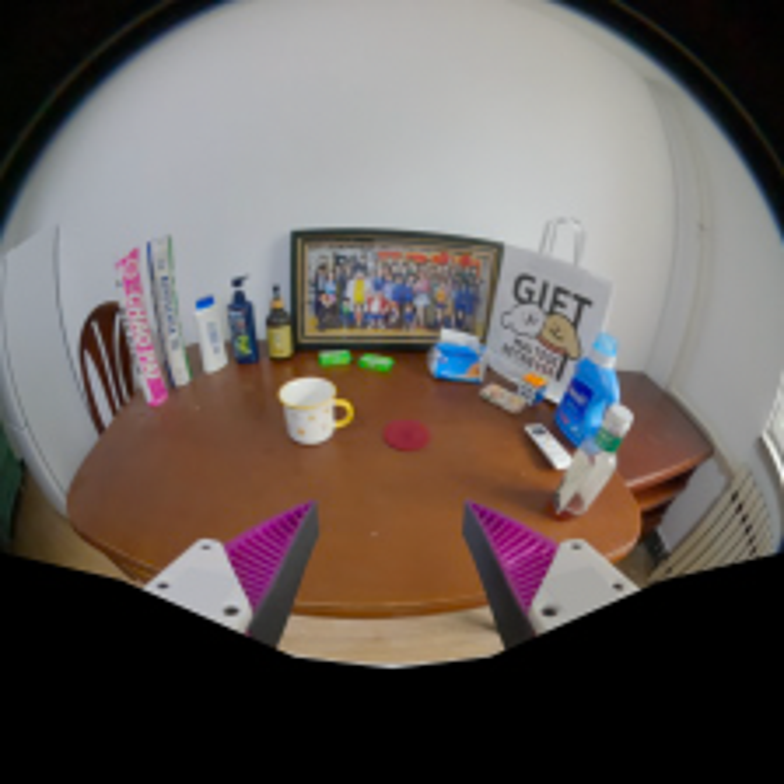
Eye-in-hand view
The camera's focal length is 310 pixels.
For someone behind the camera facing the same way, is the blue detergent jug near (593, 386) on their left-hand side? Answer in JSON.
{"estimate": "no"}
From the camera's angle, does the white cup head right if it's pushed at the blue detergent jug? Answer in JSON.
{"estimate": "yes"}
